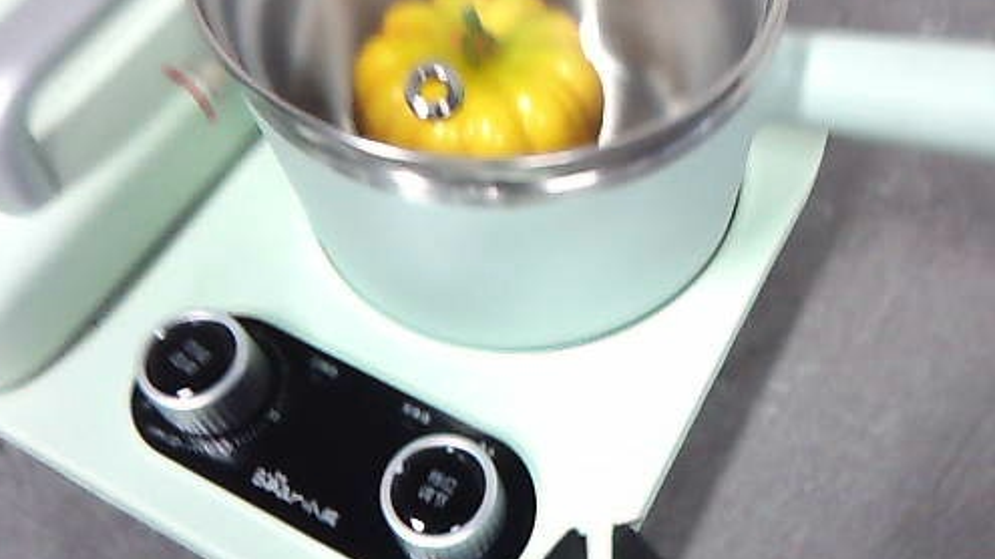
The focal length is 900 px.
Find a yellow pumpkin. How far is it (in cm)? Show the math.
Position in the image: (469, 71)
Endpoints: (354, 69), (593, 69)
Apparent size = 593 − 354 = 239 px
Physical size ≈ 7.4 cm
Distance = focal length × physical size ÷ apparent size = 900 × 7.4 ÷ 239 = 27.9 cm
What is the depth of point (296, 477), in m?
0.27
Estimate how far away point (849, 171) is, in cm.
39.6
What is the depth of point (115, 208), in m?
0.28
